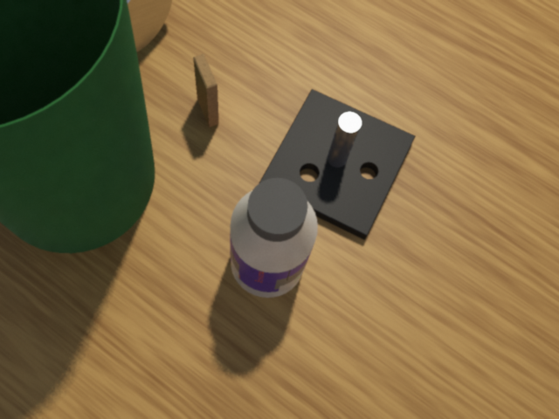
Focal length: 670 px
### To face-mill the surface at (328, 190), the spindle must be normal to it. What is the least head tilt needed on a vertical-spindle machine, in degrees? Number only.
0

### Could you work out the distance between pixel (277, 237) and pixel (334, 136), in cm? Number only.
10.9

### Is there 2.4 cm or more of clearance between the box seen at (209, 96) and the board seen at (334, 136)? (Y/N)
Y

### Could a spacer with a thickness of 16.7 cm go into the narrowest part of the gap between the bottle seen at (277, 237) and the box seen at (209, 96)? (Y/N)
N

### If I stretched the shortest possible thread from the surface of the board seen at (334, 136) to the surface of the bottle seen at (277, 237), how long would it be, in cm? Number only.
1.9

